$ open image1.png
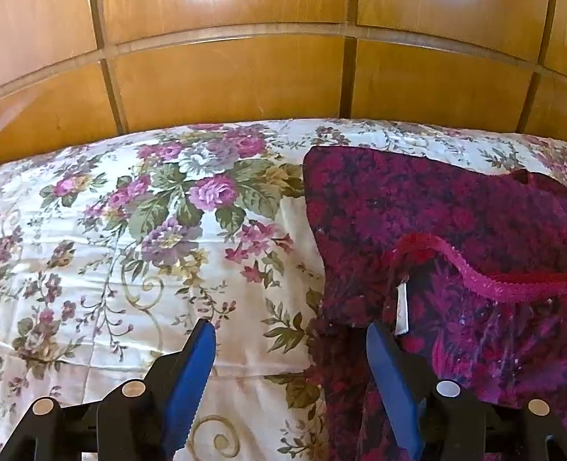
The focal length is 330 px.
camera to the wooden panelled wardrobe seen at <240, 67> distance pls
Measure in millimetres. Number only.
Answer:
461
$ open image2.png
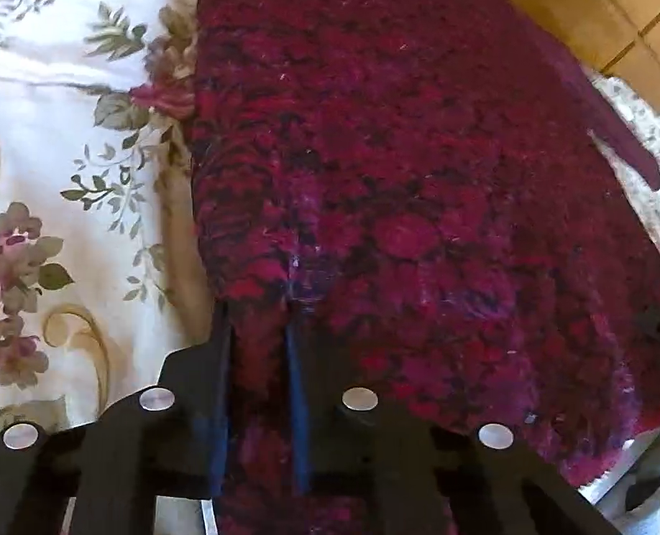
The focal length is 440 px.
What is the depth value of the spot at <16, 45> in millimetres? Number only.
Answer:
130
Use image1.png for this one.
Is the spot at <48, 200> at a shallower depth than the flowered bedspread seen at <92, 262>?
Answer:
No
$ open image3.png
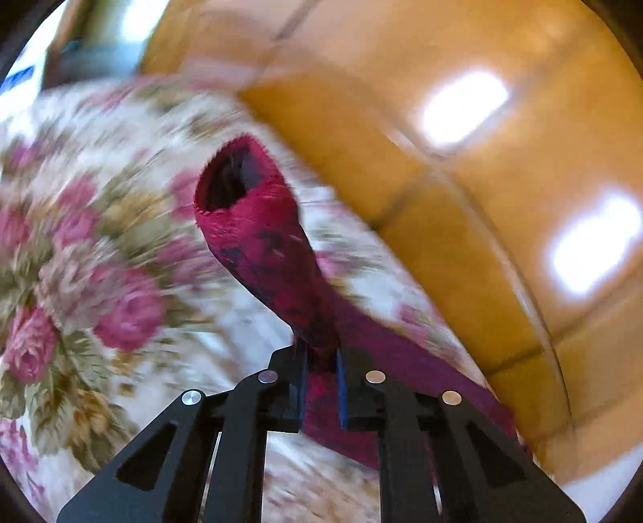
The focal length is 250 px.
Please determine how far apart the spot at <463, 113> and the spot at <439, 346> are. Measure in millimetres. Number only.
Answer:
338
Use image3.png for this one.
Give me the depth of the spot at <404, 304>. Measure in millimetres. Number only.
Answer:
309
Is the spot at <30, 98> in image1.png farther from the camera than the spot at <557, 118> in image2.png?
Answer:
Yes
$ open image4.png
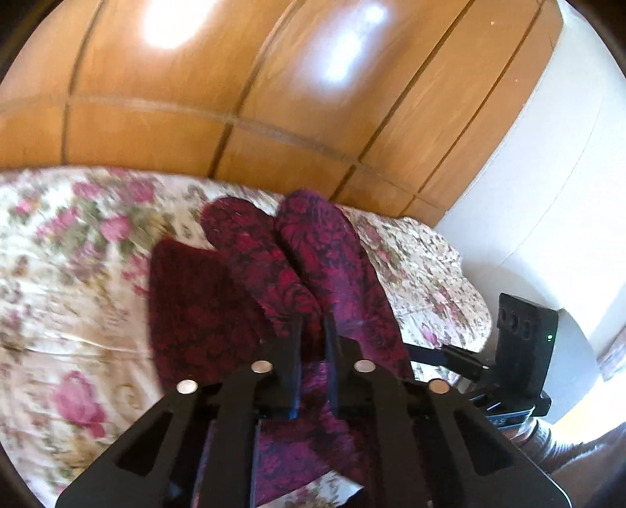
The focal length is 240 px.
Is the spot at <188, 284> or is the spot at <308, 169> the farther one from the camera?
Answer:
spot at <308, 169>
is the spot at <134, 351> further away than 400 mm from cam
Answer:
No
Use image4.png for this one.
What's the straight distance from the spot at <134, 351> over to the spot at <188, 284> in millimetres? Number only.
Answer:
108
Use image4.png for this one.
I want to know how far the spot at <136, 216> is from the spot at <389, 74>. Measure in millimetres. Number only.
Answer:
655
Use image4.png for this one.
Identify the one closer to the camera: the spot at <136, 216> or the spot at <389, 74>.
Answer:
spot at <136, 216>
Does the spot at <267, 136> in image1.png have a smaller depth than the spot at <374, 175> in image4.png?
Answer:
Yes
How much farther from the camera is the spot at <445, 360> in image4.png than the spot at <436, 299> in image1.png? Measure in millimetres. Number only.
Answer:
78
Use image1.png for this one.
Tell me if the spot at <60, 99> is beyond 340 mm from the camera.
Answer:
Yes
